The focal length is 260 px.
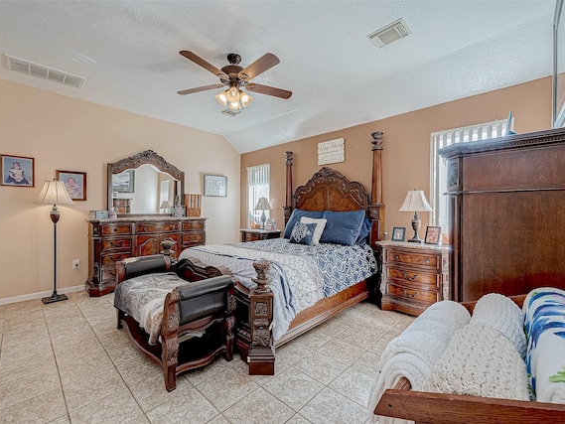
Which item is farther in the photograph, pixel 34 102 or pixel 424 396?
pixel 34 102

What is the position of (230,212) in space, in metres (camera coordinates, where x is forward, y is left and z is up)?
(5.90, 1.19, -0.02)

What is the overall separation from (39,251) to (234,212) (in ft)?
11.2

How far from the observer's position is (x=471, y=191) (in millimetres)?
1316

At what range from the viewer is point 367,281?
3620 millimetres

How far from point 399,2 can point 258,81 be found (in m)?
1.77

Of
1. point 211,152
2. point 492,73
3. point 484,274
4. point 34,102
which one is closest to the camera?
point 484,274

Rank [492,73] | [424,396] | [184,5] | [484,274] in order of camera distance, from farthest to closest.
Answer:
1. [492,73]
2. [184,5]
3. [484,274]
4. [424,396]

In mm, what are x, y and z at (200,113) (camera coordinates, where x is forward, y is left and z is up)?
(4492, 1439, 1698)

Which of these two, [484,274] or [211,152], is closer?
[484,274]

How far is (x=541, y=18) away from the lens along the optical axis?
2309 mm

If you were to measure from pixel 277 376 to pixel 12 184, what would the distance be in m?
4.10

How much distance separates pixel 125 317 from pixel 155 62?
2761mm

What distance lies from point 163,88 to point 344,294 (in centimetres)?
360

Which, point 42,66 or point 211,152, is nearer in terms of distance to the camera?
point 42,66

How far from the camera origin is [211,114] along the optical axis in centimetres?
456

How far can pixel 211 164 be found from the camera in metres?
5.52

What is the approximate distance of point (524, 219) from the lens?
1197 mm

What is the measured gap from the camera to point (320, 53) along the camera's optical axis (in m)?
2.79

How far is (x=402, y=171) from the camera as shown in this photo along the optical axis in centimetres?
373

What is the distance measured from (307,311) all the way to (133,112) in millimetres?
4212

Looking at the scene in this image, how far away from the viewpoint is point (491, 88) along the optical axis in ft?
9.99

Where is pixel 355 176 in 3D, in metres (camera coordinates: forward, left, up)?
(4.20, -1.14, 0.56)
